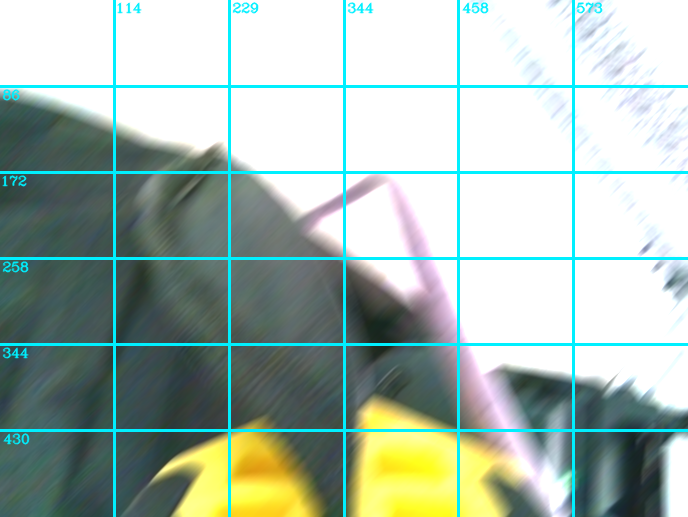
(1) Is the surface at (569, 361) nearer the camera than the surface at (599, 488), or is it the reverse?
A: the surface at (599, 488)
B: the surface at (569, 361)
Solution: A
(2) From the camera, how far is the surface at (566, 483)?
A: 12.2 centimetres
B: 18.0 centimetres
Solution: B
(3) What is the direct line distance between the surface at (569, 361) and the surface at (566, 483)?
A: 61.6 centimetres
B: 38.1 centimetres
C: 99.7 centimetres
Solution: B
